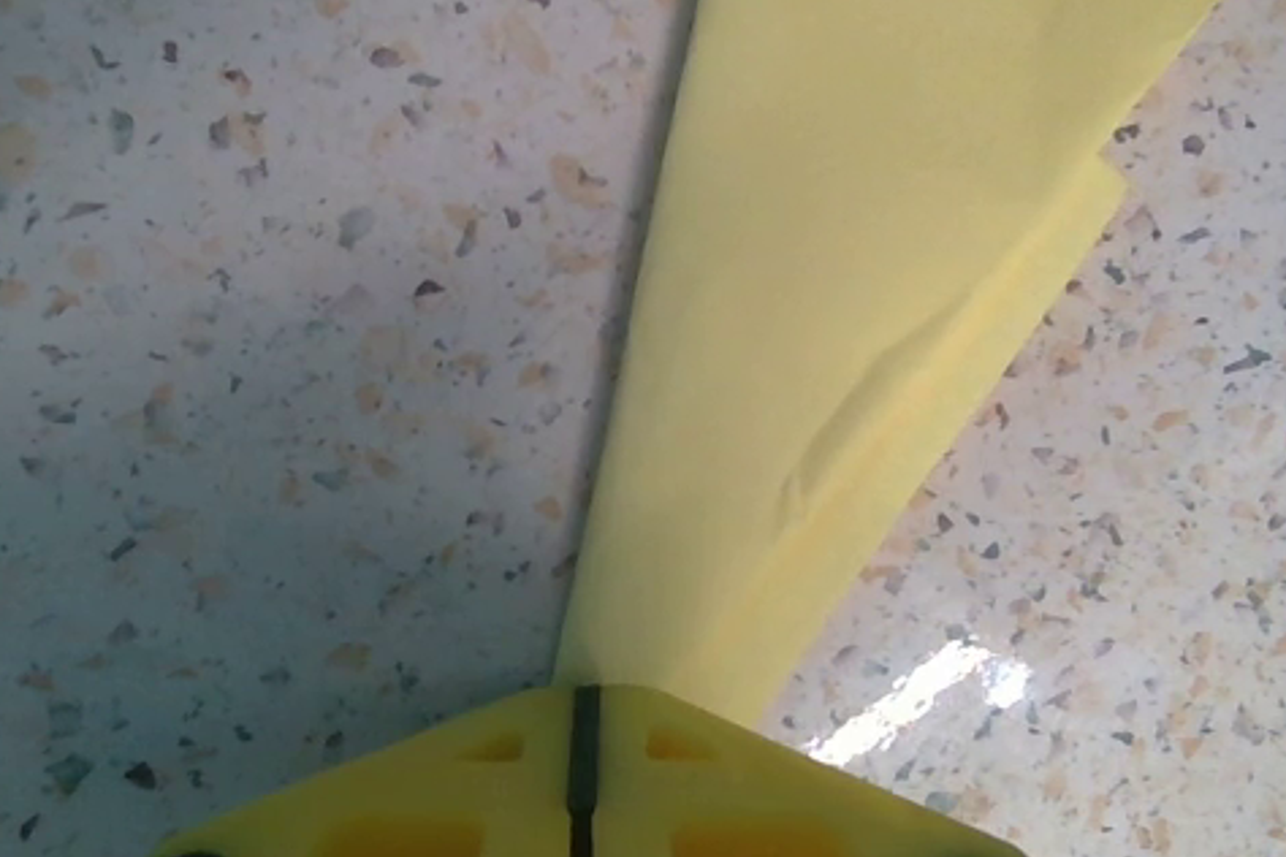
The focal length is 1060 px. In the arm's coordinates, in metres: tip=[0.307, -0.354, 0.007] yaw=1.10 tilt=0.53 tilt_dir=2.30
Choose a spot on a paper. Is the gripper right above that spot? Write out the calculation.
Paper: pixel (921, 172)
Spot straight below the gripper: (578, 742)
Gap right in the image ≈ 0.032 m
Gap up in the image ≈ 0.052 m
Image right, in the arm's axes = (cos(yaw), sin(yaw)) = (cos(1.10), sin(1.10)) = (0.454, 0.891)
Image up, in the arm's axes = (-sin(yaw), cos(yaw)) = (-0.891, 0.454)
Move = gap right × image right + gap up × image up = 0.032 × (0.454, 0.891) + 0.052 × (-0.891, 0.454) = (-0.032, 0.052) m
New position = tip + move = (0.307, -0.354) + (-0.032, 0.052) = (0.275, -0.302) m
Distance to move = √((-0.032)² + 0.052²) = 0.061 m
Lined up (within 0.02 m)? 0.061 ≥ 0.02, so no
